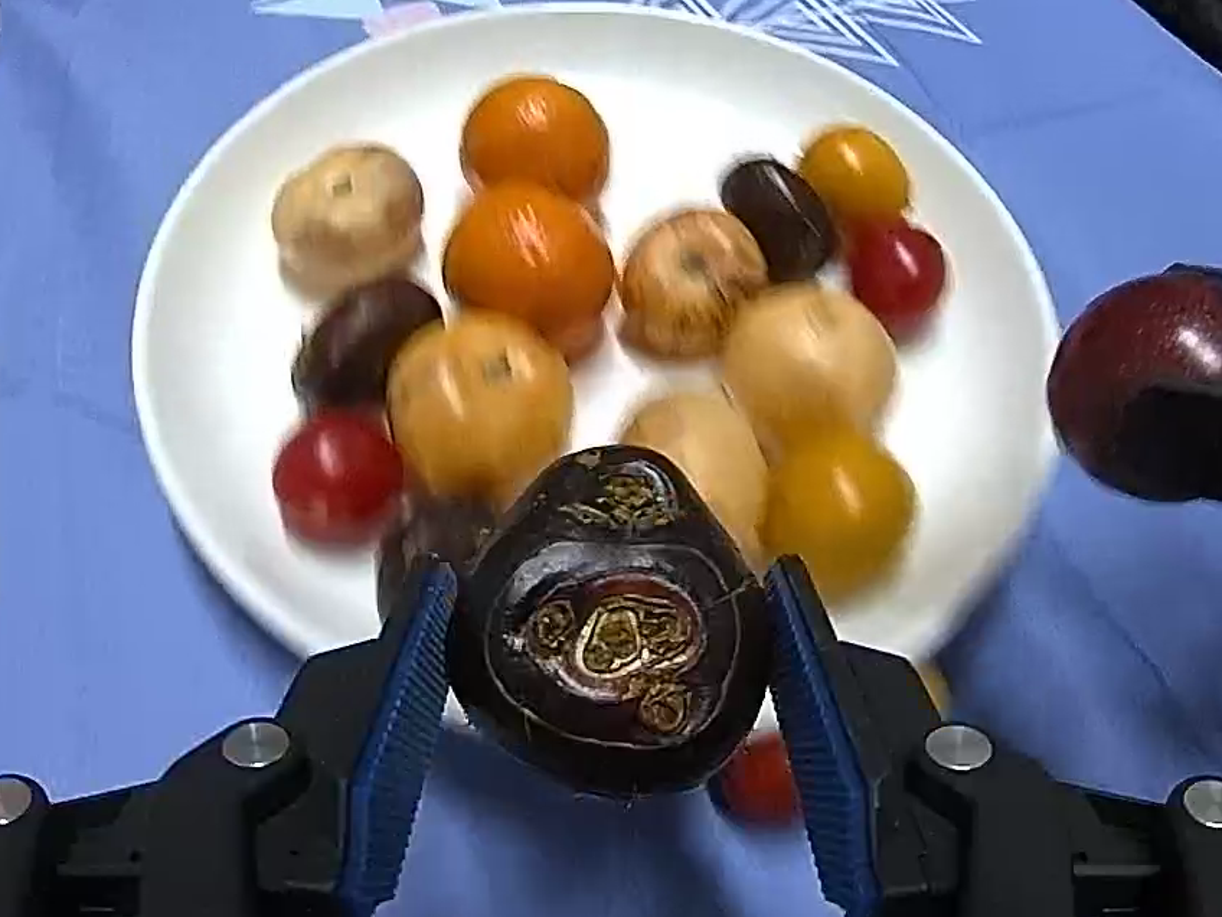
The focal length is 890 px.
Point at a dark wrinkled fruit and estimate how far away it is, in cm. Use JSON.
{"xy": [610, 617], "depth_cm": 10.7}
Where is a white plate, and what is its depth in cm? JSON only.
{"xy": [690, 97], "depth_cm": 31.5}
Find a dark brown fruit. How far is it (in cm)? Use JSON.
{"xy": [1147, 330], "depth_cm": 11.9}
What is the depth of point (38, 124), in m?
0.318
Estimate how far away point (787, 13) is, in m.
0.386
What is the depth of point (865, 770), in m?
0.075
